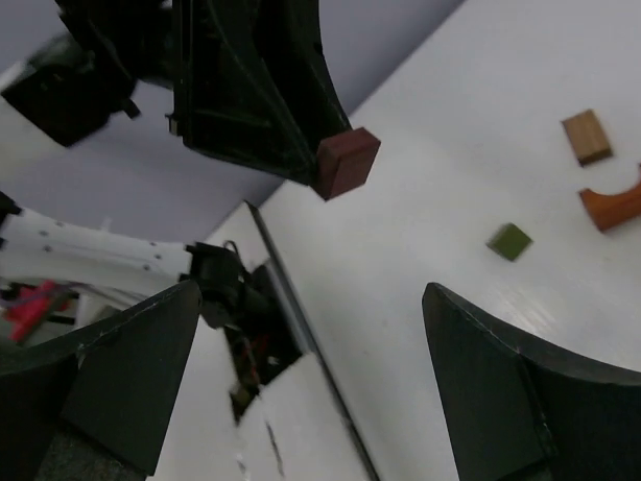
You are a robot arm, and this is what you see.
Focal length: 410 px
**Give the range difference of point (271, 397) relative to the orange arch near (619, 200).
A: 0.337m
B: 0.170m**
B

**What's the z-distance of point (269, 223) from the camera?
A: 0.731m
B: 1.511m
C: 0.509m
D: 1.051m**
A

**Judging by depth only, is point (511, 195) nearer to the viewer than point (578, 380)?
A: No
B: Yes**
A

**From where this photo was taken, how far away is the tan block near (587, 136)?
A: 0.134m
B: 0.701m
C: 0.404m
D: 0.233m**
C

**Please compare point (167, 190) and point (163, 283) and say which is nearer to the camera.
A: point (167, 190)
B: point (163, 283)**
B

**What's the camera's distance to point (491, 434)?
A: 0.158m
B: 0.518m
C: 0.286m
D: 0.087m**
D

